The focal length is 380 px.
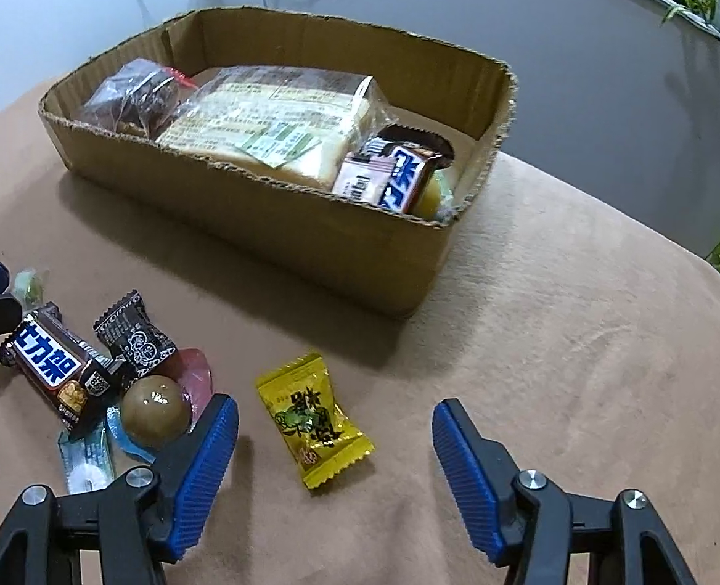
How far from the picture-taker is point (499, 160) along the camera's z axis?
0.786 ft

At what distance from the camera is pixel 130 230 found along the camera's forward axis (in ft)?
0.58

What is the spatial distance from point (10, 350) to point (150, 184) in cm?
10.4

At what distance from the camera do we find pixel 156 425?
11.4cm

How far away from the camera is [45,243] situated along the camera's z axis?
0.17 meters

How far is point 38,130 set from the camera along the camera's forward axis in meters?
0.23

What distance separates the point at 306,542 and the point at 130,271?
14.5 centimetres

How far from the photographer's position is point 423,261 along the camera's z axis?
0.405 ft

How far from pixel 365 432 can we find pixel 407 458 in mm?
19

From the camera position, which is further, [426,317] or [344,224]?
[426,317]

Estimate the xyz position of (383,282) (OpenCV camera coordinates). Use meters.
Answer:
(0.009, -0.004, 0.140)

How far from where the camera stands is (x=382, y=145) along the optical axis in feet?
0.54

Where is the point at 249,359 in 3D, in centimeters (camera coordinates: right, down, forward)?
(-4.4, 2.7, 14.6)

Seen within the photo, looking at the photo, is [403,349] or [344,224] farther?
[403,349]

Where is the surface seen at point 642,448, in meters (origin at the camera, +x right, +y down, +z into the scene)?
(0.141, 0.074, 0.136)

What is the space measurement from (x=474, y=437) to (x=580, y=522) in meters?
0.04

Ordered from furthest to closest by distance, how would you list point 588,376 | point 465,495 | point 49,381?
point 588,376
point 49,381
point 465,495

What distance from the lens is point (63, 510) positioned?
5.5 cm

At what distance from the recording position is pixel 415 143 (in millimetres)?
161

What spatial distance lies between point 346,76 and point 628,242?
0.21 m

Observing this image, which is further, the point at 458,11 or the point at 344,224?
the point at 458,11

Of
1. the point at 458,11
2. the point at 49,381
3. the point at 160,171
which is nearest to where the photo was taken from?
the point at 49,381

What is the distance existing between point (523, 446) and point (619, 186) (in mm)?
646
